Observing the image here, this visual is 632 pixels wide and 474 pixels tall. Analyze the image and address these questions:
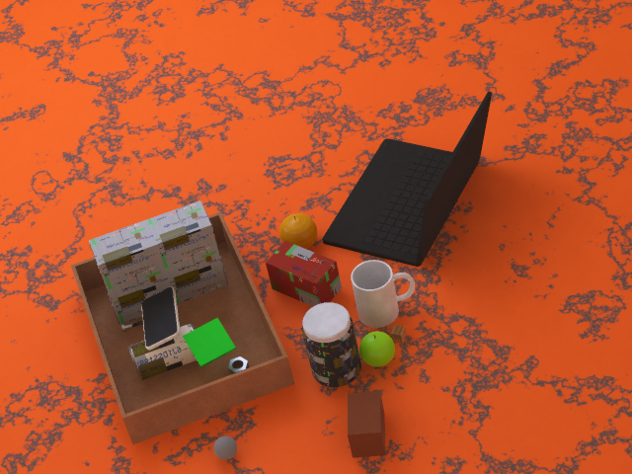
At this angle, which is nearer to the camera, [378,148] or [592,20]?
[378,148]

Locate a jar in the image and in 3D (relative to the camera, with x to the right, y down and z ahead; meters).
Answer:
(331, 345), at (0.026, 0.183, 2.603)

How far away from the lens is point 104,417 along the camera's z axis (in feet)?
8.93

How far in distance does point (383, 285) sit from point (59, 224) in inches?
29.45

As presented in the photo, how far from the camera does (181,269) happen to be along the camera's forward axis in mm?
2820

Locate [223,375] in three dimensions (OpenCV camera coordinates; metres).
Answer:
(-0.164, 0.247, 2.742)

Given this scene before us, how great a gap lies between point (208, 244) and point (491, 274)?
0.52 m

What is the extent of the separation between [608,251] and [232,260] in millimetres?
705

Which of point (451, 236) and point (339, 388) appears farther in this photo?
point (451, 236)

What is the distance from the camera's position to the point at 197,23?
3.49m

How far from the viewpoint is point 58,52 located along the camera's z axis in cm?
348.8

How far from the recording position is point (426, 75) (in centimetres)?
323.7

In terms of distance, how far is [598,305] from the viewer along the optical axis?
107.35 inches

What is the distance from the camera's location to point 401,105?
10.444ft

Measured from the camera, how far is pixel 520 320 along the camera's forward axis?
2730 millimetres

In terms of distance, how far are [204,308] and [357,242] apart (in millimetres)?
314

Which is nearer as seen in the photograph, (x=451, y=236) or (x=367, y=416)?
(x=367, y=416)

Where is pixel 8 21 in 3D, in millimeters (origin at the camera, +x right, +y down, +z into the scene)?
(-719, -504, 3604)
